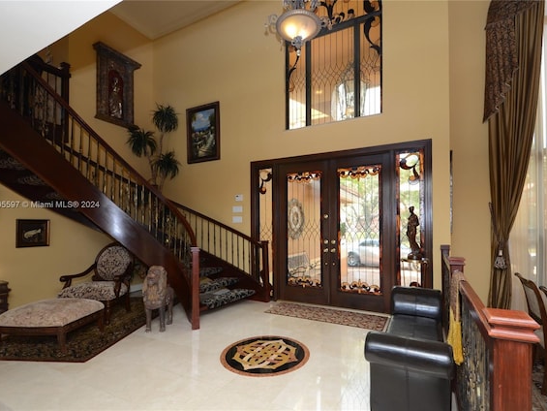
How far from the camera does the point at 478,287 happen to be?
4.38 metres

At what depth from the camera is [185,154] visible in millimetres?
6556

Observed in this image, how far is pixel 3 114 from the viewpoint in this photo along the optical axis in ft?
10.6

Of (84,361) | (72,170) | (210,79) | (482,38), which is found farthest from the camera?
(210,79)

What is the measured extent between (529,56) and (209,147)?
5.55 m

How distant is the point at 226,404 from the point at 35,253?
165 inches

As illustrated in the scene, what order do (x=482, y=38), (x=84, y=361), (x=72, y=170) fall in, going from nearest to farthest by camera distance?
1. (x=84, y=361)
2. (x=72, y=170)
3. (x=482, y=38)

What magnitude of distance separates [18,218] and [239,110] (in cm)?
401

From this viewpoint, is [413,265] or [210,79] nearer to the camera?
[413,265]

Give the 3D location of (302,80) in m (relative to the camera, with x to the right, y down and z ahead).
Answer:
(0.54, -2.28, 5.27)

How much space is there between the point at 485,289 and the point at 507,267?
0.53 metres

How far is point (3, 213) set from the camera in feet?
14.4

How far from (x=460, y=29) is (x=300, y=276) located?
482 cm

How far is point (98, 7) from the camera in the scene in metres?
1.48

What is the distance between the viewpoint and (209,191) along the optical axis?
616 cm

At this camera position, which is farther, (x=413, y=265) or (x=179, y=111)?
(x=179, y=111)

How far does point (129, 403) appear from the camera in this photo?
2389 millimetres

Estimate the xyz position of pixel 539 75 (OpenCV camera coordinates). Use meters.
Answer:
(3.73, -1.82, 3.88)

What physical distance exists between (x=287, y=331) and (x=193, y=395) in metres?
1.56

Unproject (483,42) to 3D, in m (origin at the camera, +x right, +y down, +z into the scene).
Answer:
(3.28, -2.54, 4.35)

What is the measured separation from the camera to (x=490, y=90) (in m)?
4.18

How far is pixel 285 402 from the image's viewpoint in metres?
2.35
